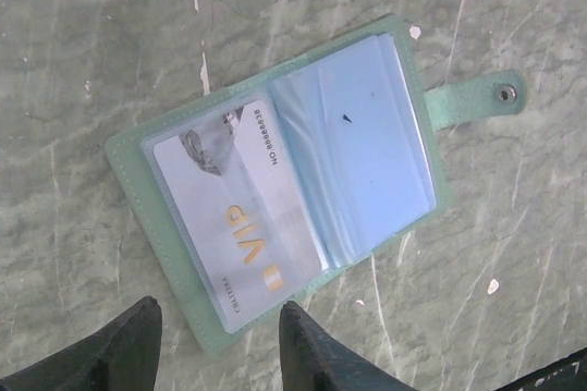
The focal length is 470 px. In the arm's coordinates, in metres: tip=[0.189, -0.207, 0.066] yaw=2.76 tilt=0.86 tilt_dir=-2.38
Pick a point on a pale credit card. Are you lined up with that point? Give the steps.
Pale credit card: at (224, 166)
Going straight down, the gripper lands at: (164, 275)
Gap right in the image ~ 0.024 m
Gap up in the image ~ 0.047 m
Image right, in the arm's axes = (cos(yaw), sin(yaw)) = (cos(2.76), sin(2.76)) = (-0.928, 0.372)
Image up, in the arm's axes = (-sin(yaw), cos(yaw)) = (-0.372, -0.928)
Move = gap right * image right + gap up * image up = 0.024 * (-0.928, 0.372) + 0.047 * (-0.372, -0.928) = (-0.040, -0.035) m
Target = tip + move = (0.189, -0.207) + (-0.040, -0.035) = (0.149, -0.242) m
Distance to move = sqrt((-0.040)**2 + (-0.035)**2) = 0.053 m
Lined up (within 0.02 m)? 0.053 >= 0.02, so no
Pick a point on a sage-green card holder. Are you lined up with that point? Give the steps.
Sage-green card holder: at (279, 176)
Going straight down, the gripper lands at: (164, 275)
Gap right in the image ~ 0.050 m
Gap up in the image ~ 0.043 m
Image right, in the arm's axes = (cos(yaw), sin(yaw)) = (cos(2.76), sin(2.76)) = (-0.928, 0.372)
Image up, in the arm's axes = (-sin(yaw), cos(yaw)) = (-0.372, -0.928)
Move = gap right * image right + gap up * image up = 0.050 * (-0.928, 0.372) + 0.043 * (-0.372, -0.928) = (-0.062, -0.021) m
Target = tip + move = (0.189, -0.207) + (-0.062, -0.021) = (0.127, -0.228) m
Distance to move = sqrt((-0.062)**2 + (-0.021)**2) = 0.065 m
Lined up (within 0.02 m)? 0.065 >= 0.02, so no
